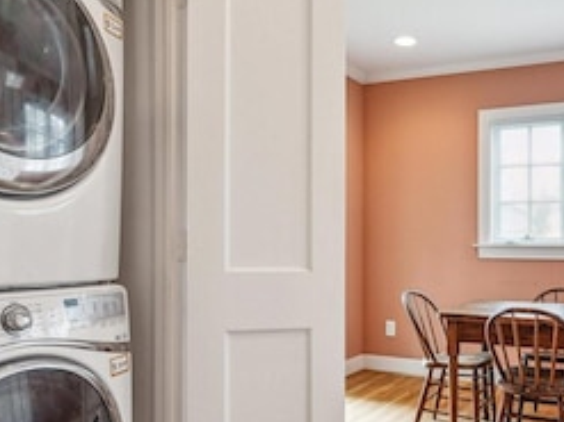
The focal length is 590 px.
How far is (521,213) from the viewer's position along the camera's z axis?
436 cm

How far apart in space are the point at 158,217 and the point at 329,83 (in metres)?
0.63

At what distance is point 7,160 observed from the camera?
4.65ft

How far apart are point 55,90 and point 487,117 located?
3.69 m

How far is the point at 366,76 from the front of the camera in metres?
5.10

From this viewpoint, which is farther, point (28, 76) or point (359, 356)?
point (359, 356)

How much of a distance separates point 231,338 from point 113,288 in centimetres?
34

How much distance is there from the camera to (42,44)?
5.04ft

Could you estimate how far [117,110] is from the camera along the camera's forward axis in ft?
5.54

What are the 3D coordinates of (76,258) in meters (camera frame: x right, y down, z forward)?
(-0.48, 0.13, 1.56)

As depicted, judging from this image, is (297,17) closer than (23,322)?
No

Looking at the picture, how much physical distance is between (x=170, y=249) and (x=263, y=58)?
602mm

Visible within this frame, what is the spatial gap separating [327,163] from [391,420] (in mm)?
2317

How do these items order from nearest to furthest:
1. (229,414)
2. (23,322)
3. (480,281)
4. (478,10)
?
(23,322)
(229,414)
(478,10)
(480,281)

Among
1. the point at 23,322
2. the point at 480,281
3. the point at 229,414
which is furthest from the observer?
the point at 480,281

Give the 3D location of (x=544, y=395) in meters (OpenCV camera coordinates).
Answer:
(1.22, 0.85, 2.51)

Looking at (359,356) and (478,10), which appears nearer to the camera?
(478,10)

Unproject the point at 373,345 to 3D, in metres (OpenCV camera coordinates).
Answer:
(0.81, 1.16, 4.96)

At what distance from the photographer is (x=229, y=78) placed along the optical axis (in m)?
1.74

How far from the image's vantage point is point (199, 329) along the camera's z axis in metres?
1.68

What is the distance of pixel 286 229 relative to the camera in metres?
1.75

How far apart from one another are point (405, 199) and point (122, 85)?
348 centimetres

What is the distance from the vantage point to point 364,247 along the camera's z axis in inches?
200
